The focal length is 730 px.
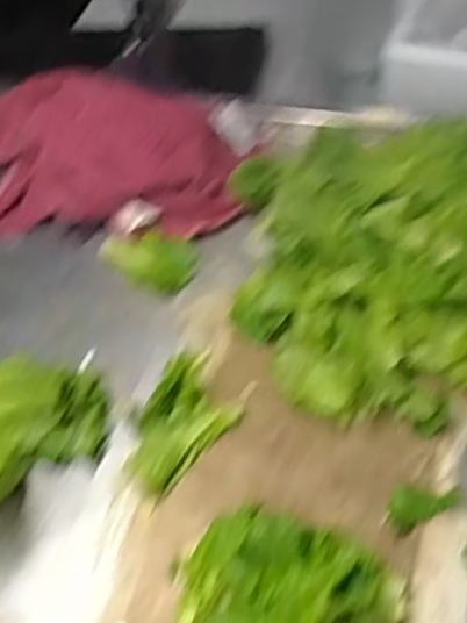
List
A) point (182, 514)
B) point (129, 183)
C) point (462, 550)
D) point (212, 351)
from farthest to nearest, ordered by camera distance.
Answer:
point (129, 183) → point (212, 351) → point (182, 514) → point (462, 550)

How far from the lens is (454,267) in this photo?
1.878ft

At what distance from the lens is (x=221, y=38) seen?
1292mm

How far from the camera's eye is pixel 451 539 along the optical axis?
464mm

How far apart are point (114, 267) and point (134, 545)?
0.871 ft

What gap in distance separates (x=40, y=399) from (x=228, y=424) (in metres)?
0.14

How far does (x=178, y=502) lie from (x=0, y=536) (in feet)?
0.42

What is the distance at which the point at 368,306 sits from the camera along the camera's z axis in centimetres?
56.7

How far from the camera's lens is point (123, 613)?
0.47 meters

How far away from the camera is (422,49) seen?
0.90m

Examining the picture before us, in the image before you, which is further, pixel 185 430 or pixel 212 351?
pixel 212 351

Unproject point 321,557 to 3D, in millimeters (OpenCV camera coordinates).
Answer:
(54, 151, 437)

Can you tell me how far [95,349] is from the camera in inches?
24.11

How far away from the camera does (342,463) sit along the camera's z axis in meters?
0.52

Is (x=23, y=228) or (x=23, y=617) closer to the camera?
(x=23, y=617)

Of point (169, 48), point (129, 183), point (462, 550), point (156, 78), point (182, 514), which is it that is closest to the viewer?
point (462, 550)

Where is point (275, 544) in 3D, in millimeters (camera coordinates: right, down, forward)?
(26, 143, 439)

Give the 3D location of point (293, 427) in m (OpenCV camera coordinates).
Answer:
(0.045, 0.087, 0.544)

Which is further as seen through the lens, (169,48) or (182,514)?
(169,48)

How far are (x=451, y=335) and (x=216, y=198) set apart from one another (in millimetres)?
270

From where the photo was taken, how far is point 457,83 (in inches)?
36.28

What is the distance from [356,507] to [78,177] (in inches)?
15.61
